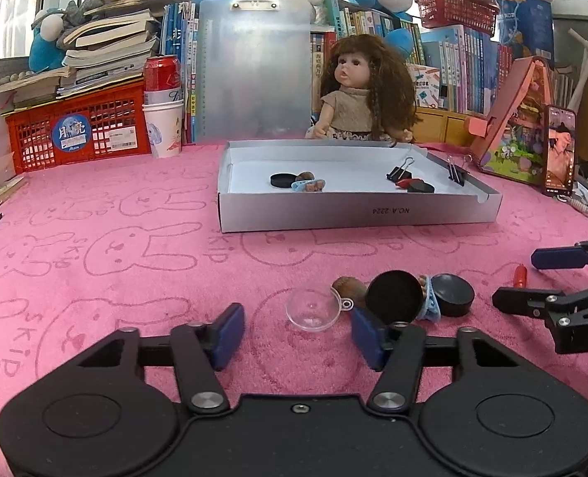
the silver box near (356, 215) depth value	27.0 cm.
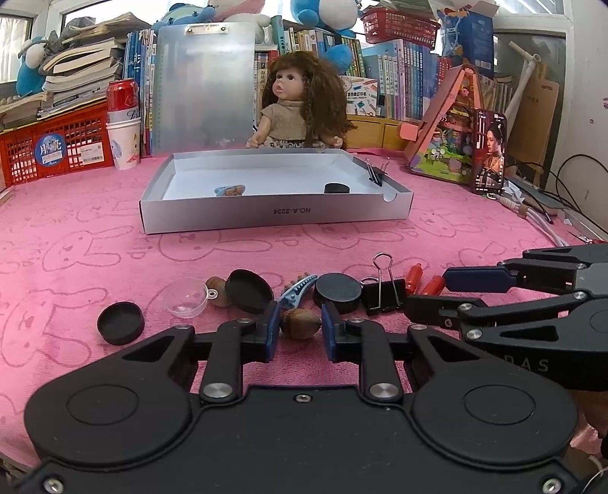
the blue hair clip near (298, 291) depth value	18.6 cm.
